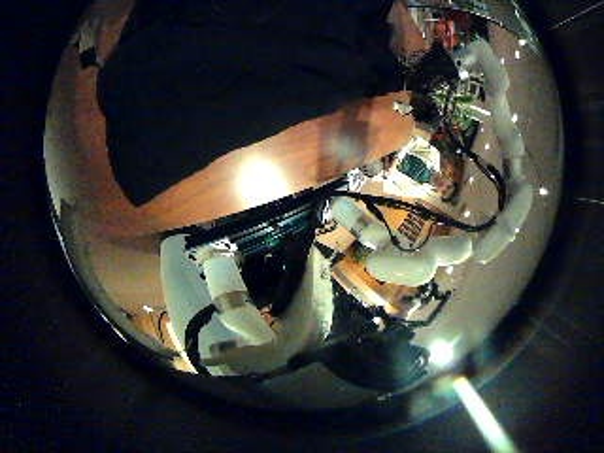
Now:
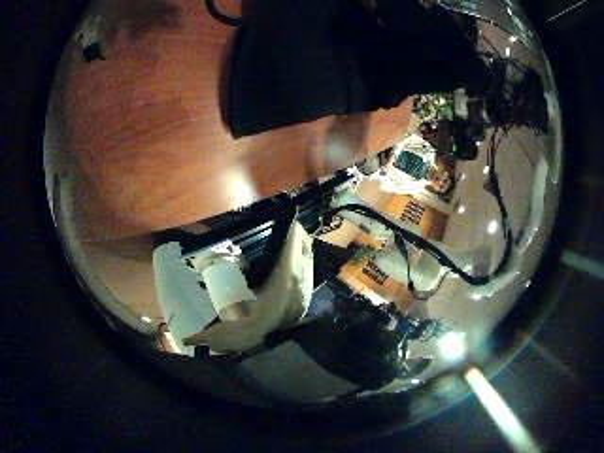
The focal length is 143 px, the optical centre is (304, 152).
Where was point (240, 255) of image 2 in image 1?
[237, 251]
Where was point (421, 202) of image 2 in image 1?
[426, 204]
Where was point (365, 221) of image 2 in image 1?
[355, 227]
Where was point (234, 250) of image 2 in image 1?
[232, 247]
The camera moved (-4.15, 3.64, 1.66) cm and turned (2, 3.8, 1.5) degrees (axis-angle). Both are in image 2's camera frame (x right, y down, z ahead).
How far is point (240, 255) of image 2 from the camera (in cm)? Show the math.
In image 1: (237, 251)
Lens distortion: too large to triangulate
Estimated depth ≈ 28.7 cm
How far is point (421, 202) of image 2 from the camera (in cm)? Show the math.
In image 1: (426, 204)
Lens distortion: too large to triangulate
Estimated depth ≈ 431.5 cm
